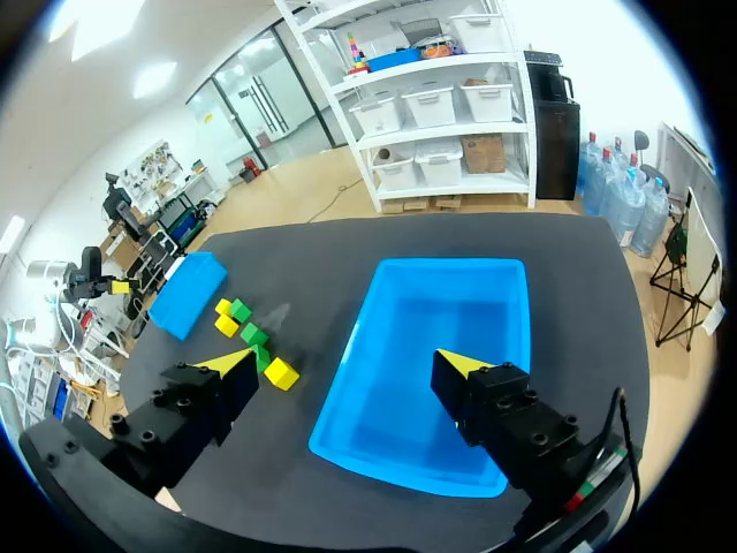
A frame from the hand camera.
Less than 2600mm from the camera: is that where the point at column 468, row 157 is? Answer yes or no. Yes.
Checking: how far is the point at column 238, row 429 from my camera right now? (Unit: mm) Maybe 279mm.
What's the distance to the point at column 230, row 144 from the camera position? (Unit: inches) Depth: 143.9in.
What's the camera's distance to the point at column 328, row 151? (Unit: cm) I'd say 321.4cm.
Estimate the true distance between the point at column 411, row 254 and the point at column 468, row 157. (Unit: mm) The distance is about 1290mm.
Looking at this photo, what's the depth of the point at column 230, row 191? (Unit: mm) 4163mm.
